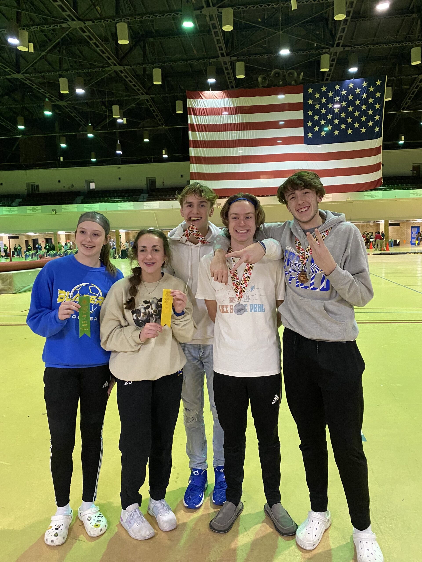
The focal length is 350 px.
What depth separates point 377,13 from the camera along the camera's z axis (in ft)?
40.2

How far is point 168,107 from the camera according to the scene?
75.1 feet

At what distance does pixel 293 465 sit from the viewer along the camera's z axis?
7.72 feet

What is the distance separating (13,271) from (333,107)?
970 cm

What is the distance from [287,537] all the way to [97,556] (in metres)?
0.91

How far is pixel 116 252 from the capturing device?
2614cm

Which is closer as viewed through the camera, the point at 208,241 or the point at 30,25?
the point at 208,241

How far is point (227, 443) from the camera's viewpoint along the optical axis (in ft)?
6.04

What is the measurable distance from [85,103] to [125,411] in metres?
22.9

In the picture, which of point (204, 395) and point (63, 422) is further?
point (204, 395)

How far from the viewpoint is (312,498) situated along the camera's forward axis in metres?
1.78

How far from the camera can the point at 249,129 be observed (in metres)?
8.84

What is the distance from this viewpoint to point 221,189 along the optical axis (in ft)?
30.7

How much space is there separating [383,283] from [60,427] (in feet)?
32.4

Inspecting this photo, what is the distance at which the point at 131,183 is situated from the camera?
30.6m

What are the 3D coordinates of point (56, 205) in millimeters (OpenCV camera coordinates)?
(-11531, -5630, 26391)

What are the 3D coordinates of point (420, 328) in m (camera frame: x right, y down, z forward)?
(3.21, 0.74, 5.42)

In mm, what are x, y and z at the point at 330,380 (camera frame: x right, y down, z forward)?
(544, 454, 1618)

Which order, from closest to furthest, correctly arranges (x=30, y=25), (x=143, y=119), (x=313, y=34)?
(x=30, y=25), (x=313, y=34), (x=143, y=119)

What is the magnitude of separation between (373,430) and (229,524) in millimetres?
1466

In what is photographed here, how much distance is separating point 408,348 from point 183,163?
91.7 ft

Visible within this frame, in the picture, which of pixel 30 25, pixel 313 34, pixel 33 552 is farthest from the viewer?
pixel 313 34

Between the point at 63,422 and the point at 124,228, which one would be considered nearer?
the point at 63,422
